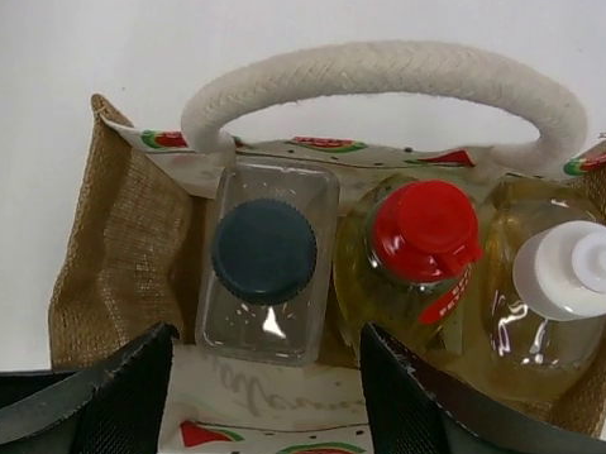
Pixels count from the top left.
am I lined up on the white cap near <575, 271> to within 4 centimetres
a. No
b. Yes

a

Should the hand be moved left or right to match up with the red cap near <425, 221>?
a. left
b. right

b

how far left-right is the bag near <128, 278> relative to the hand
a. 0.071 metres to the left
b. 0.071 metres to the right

a

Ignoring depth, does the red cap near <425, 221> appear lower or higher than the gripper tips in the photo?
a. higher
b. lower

a

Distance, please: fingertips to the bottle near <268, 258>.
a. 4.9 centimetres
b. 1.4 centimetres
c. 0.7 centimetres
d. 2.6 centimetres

d

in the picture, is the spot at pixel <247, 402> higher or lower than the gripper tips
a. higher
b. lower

b

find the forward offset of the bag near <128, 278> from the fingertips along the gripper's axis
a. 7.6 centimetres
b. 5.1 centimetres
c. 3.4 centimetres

a

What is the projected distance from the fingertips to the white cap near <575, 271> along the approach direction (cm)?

1.2 centimetres

